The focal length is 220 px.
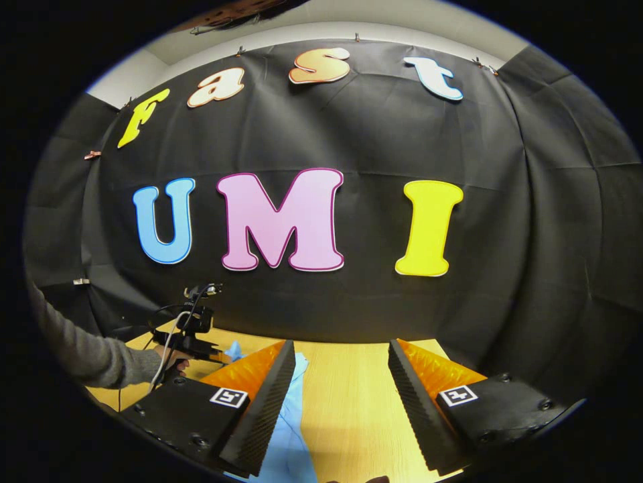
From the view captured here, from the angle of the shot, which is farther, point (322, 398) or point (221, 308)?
point (221, 308)

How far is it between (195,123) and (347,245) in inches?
27.04

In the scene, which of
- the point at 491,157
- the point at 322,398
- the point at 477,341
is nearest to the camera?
the point at 322,398

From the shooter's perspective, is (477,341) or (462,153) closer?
(462,153)

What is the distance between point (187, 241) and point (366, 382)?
676mm

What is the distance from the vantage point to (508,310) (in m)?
0.534

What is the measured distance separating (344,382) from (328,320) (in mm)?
230

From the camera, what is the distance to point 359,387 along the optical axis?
1.311 feet

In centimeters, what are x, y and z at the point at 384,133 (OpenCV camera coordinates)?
(16.5, -33.7, 49.8)

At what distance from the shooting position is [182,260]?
1.944 ft

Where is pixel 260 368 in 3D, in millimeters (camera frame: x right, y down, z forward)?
(-37, 81, 98)

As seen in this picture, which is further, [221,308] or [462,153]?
[221,308]

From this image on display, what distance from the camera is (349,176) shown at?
0.526 metres

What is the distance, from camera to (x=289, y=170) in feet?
1.750

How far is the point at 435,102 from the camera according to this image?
0.465 m

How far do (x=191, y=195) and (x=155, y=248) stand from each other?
26.0cm

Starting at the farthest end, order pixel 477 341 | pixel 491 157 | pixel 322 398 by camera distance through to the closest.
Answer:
1. pixel 477 341
2. pixel 491 157
3. pixel 322 398

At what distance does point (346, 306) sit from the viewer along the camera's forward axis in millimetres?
596

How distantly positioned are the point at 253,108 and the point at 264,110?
41 millimetres

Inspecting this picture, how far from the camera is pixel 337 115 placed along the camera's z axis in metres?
0.503

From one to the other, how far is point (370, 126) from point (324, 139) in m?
0.135

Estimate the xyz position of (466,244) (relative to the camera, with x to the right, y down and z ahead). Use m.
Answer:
(0.422, 0.007, 0.523)

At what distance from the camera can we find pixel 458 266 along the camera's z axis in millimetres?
539
